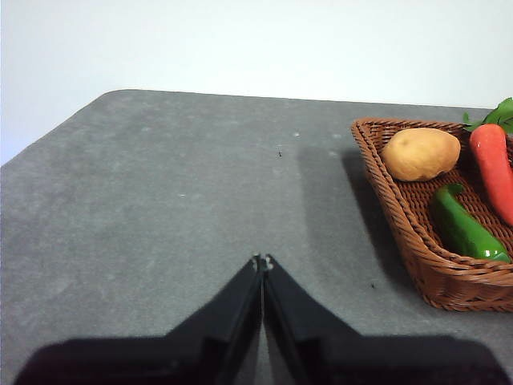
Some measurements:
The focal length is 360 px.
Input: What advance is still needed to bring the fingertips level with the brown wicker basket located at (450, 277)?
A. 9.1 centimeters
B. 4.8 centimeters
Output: A
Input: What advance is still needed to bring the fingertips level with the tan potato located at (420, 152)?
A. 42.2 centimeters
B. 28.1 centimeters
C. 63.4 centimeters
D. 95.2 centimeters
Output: B
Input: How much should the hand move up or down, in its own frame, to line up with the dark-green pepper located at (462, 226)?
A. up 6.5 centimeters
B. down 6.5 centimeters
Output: B
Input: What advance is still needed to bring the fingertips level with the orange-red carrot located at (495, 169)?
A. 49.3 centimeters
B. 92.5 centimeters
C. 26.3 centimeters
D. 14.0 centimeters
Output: C
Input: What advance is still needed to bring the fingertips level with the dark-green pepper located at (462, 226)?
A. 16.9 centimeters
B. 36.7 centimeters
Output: A
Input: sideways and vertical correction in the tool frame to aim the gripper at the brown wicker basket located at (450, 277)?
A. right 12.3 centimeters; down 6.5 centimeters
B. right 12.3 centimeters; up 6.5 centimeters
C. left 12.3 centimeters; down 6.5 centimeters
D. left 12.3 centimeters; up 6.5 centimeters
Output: A
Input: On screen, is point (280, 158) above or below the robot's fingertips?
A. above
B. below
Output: A
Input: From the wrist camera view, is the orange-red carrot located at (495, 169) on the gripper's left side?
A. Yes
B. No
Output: B
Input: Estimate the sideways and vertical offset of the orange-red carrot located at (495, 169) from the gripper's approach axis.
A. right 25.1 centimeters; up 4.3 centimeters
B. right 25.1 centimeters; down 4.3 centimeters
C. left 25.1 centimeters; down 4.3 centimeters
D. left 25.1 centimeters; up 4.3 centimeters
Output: B
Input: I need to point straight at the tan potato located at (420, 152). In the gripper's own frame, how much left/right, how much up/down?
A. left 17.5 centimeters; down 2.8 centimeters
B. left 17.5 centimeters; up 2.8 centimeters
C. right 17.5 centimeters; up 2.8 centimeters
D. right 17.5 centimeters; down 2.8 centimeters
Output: D
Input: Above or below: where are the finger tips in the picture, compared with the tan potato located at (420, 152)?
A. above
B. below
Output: B
